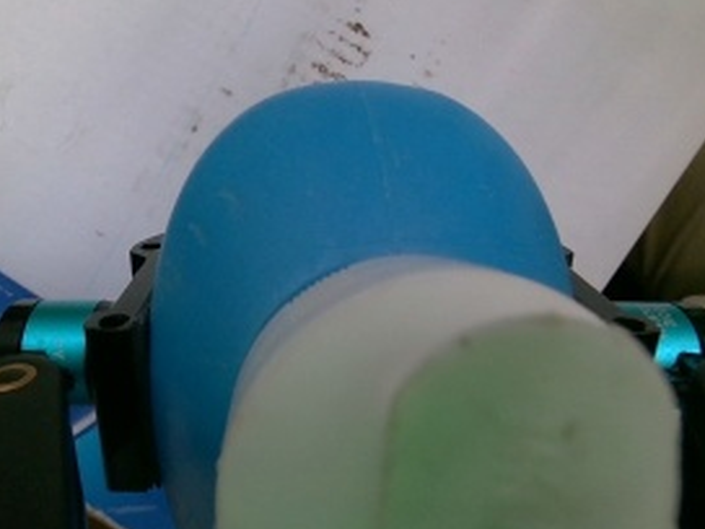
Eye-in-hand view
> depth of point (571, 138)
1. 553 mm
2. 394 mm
2
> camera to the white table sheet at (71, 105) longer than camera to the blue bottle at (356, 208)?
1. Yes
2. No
1
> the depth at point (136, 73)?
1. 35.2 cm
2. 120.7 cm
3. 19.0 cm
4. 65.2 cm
1
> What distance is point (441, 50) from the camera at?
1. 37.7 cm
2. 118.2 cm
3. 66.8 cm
1
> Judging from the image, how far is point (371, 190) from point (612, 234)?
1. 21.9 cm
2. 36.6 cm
2
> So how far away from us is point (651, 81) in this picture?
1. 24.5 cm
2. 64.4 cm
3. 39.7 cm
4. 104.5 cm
3
